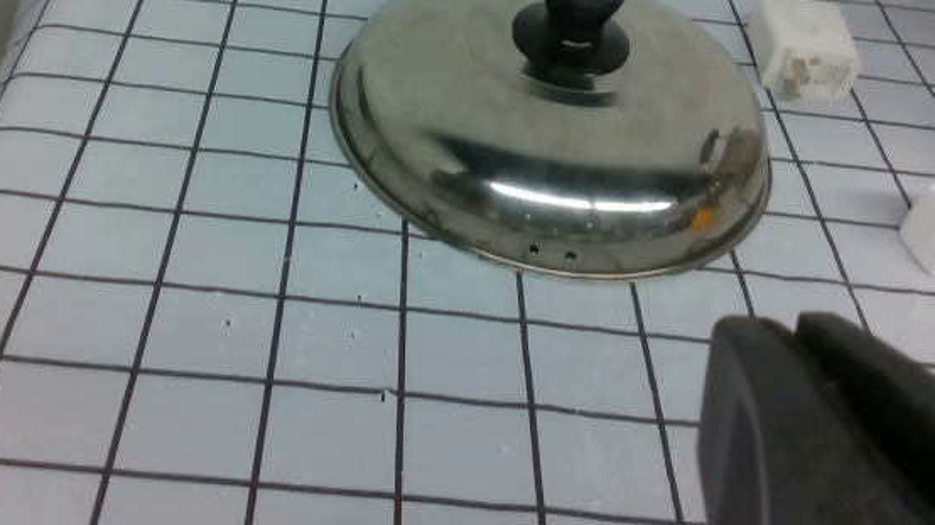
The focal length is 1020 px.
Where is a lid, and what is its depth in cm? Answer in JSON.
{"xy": [552, 129], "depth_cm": 45.7}
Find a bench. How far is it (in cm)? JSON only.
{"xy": [193, 221], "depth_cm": 43.9}
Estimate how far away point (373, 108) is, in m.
0.481
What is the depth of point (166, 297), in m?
0.404
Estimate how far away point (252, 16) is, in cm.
57.7
